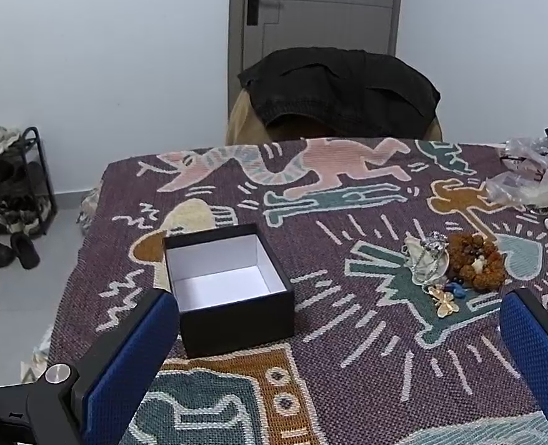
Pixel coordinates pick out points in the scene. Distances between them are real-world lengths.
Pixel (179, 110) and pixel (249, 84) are 42 in apart.
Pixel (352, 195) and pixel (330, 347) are 12 in apart.
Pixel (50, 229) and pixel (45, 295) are 20 in apart.
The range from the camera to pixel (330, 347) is 13 in.
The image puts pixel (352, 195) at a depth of 23 in.
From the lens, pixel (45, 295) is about 55 in away.
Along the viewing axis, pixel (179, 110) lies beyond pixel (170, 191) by 48 in.
